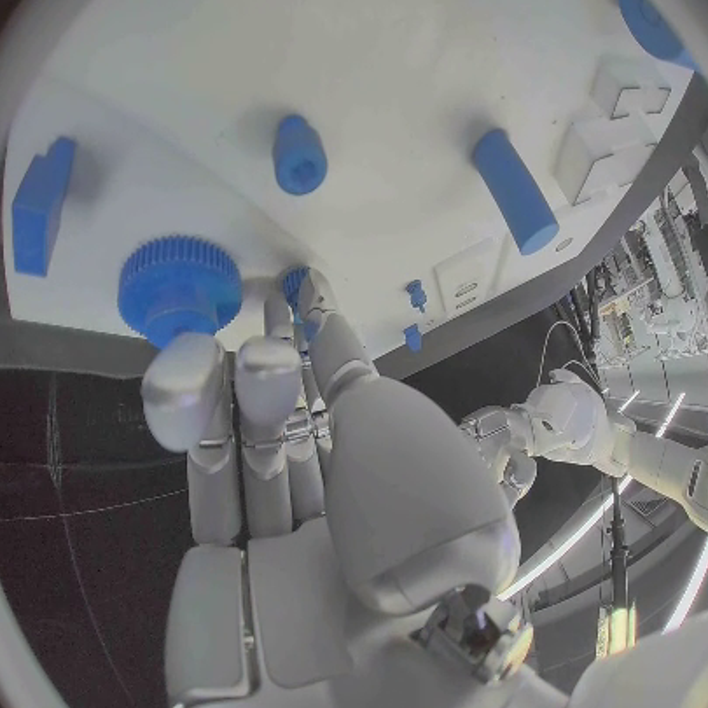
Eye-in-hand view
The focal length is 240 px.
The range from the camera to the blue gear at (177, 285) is 8.3 cm.
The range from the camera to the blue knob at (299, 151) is 4.7 cm.
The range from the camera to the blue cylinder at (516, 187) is 6.1 cm.
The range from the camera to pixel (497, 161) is 6.4 cm.
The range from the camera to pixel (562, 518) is 89.6 cm.
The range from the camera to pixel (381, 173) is 7.5 cm.
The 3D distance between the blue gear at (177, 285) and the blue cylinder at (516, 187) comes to 13.2 cm.
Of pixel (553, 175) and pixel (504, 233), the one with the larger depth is pixel (504, 233).
